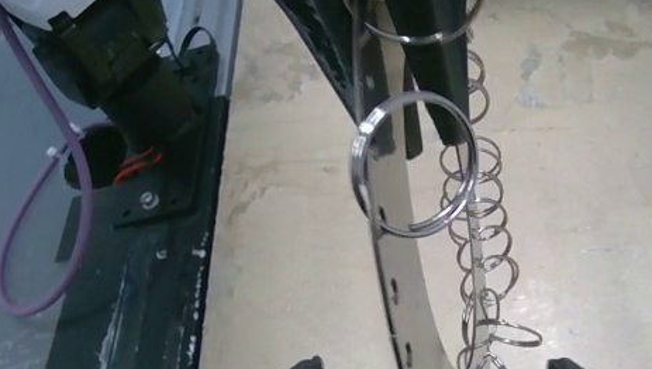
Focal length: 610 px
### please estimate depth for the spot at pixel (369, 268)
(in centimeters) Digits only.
40.4

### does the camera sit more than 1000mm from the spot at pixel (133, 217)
no

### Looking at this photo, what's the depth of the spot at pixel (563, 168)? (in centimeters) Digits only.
39.3

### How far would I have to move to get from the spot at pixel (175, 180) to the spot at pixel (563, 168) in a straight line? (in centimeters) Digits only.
30.2

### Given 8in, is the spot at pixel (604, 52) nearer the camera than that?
no

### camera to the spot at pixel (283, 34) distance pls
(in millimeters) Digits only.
610

